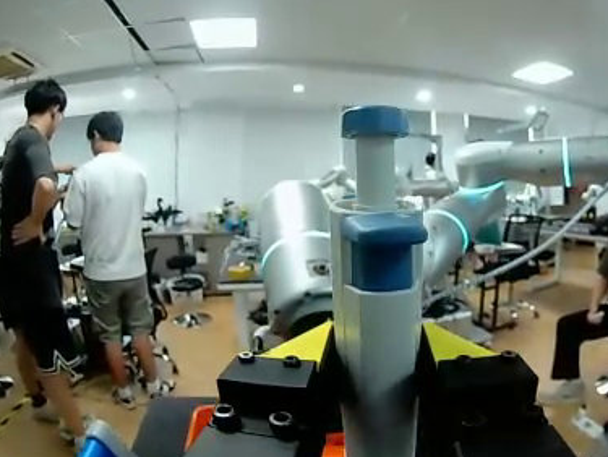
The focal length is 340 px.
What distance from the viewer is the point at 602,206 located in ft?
11.44

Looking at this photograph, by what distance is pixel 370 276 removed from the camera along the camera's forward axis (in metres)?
0.09

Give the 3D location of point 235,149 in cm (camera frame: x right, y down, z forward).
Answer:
(-105.5, -115.7, 506.2)

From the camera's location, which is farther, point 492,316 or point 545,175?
point 492,316

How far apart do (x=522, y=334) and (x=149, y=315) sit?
8.724 ft

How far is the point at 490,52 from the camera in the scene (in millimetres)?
2929

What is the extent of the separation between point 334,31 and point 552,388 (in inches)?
130.40

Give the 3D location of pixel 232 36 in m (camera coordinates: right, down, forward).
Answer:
(-0.731, -1.716, 2.769)

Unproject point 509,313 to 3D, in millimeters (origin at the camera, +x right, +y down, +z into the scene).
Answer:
(1795, 814, 2626)

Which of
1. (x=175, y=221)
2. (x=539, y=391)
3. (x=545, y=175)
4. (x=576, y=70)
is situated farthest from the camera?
(x=175, y=221)

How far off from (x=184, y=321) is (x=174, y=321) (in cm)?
11.9

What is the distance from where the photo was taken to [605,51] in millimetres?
2160

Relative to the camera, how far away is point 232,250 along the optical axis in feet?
8.15

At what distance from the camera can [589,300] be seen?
2.58 metres

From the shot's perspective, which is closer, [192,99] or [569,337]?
[569,337]

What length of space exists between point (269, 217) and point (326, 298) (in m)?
0.14

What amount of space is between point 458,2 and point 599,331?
2524 mm

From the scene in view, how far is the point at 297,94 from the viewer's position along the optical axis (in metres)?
4.65

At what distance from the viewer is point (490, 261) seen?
8.947ft

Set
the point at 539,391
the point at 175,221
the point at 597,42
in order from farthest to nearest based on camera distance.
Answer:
1. the point at 175,221
2. the point at 597,42
3. the point at 539,391

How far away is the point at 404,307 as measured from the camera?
0.289ft

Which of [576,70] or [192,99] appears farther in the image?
[192,99]

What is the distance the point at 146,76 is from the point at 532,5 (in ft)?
13.02
